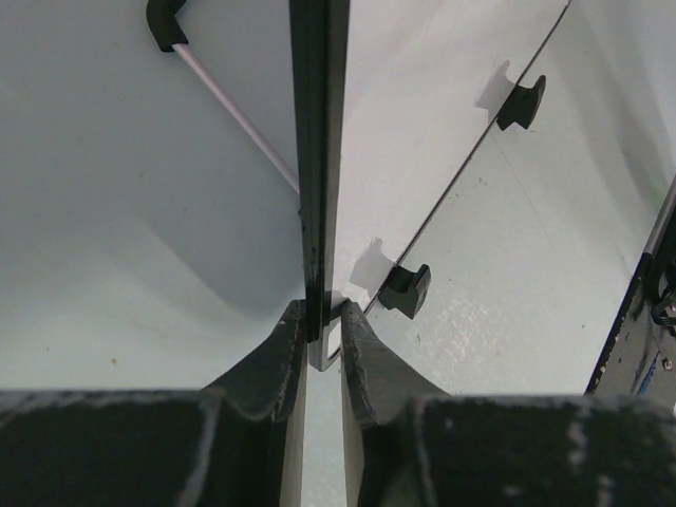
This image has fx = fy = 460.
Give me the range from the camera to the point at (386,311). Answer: 9.4 in
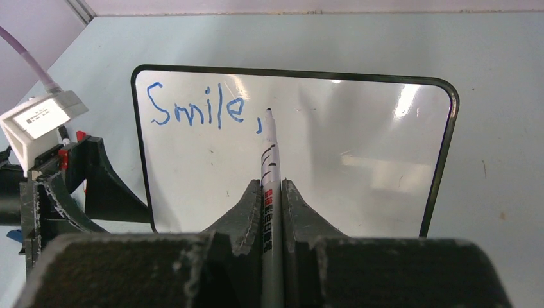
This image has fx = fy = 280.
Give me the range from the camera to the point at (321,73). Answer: 8.9 in
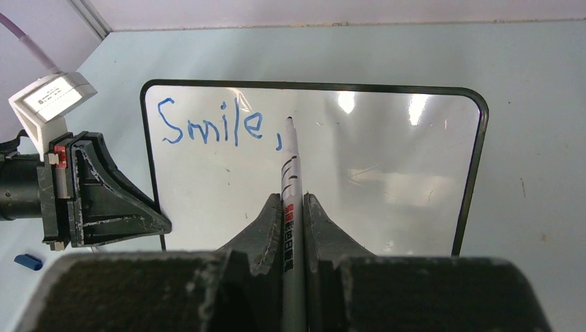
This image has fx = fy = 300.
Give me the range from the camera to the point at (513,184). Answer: 13.5 in
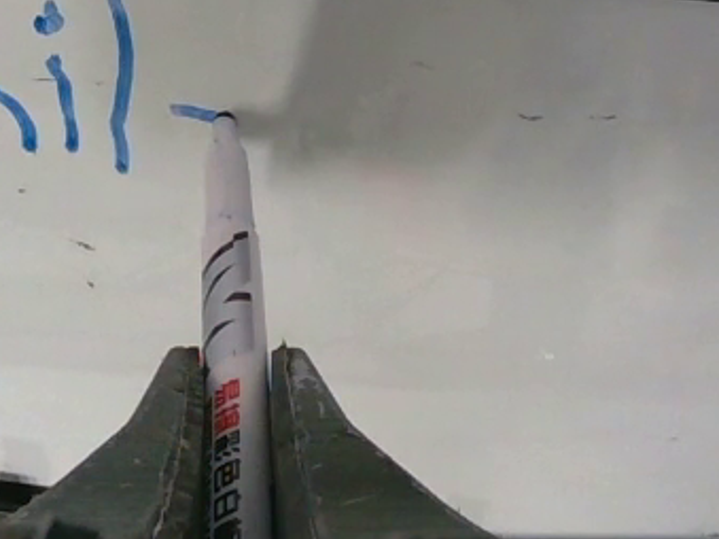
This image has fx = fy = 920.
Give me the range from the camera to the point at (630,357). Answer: 9.2 in
